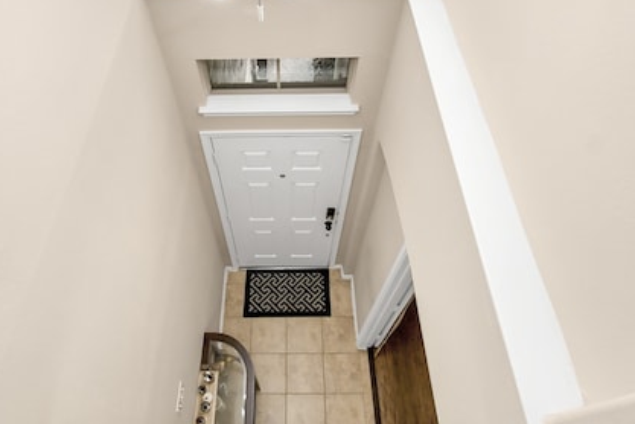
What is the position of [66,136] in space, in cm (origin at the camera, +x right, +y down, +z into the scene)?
(-70, -21, 93)

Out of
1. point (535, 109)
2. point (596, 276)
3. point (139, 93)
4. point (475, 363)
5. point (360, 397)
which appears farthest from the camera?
point (360, 397)

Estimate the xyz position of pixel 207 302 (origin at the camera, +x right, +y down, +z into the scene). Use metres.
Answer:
(-0.92, 0.72, 2.92)

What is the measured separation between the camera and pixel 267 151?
2.49 m

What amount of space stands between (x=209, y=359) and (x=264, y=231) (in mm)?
1184

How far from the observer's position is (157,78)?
169cm

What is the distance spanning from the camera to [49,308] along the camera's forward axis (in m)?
0.89

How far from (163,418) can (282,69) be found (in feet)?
6.68

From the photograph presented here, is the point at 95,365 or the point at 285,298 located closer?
the point at 95,365

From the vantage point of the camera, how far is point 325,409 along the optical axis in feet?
10.3

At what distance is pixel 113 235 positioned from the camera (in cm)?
124

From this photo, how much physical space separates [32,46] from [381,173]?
2.18 metres

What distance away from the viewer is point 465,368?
4.13 feet

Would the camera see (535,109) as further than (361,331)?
No

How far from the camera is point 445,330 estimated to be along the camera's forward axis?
1.40m

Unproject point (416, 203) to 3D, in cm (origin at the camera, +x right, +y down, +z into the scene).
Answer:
(42, -5, 166)

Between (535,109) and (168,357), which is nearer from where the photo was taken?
(535,109)

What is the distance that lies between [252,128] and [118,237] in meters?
1.27

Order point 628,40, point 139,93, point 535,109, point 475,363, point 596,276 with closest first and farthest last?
point 628,40 → point 596,276 → point 535,109 → point 475,363 → point 139,93

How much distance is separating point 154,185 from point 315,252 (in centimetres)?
227

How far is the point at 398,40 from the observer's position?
70.7 inches

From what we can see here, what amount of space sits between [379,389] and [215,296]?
1.60 m

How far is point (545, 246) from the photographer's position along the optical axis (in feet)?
3.27
